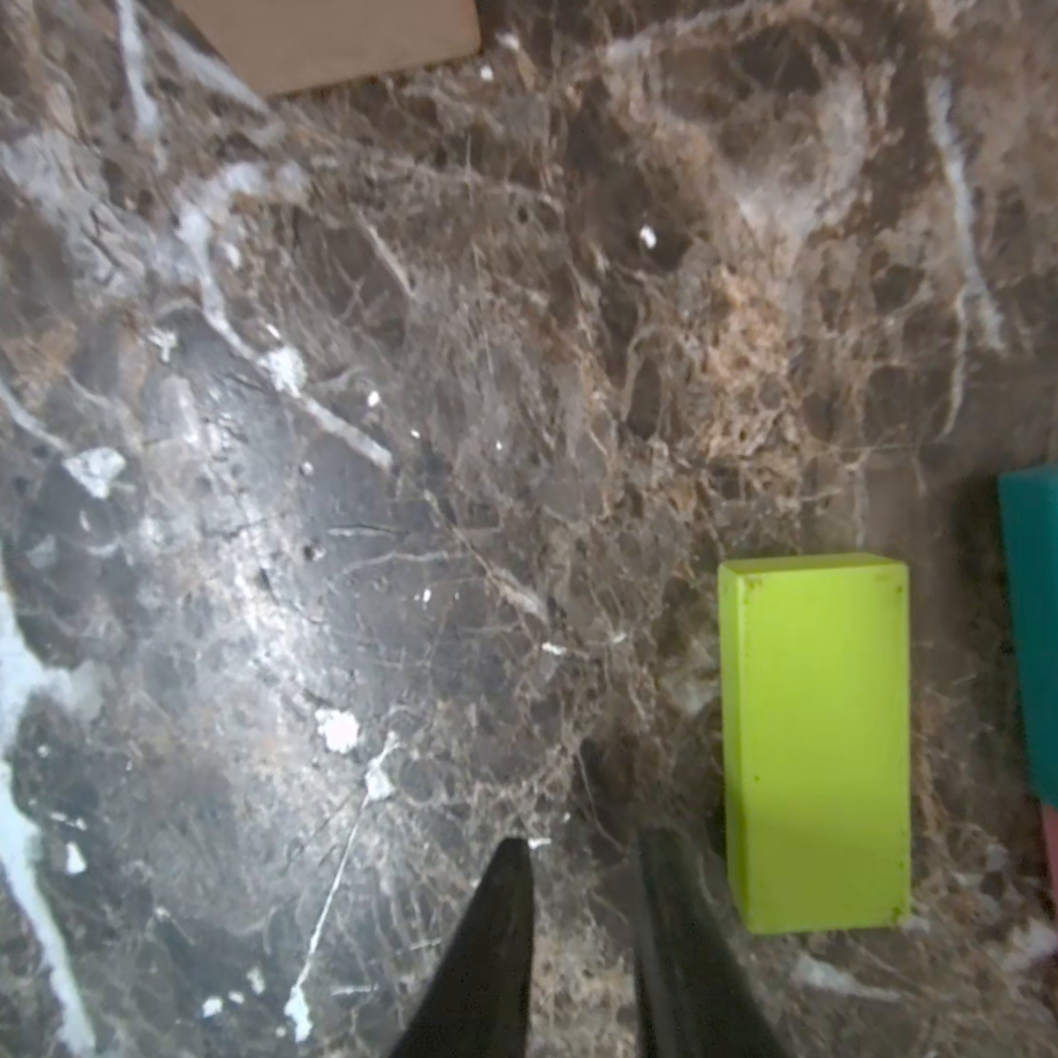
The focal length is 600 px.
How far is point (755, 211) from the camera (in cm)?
11.0
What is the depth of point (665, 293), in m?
0.11
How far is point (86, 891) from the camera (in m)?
0.12
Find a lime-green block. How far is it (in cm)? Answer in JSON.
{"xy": [809, 612], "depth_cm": 10.2}
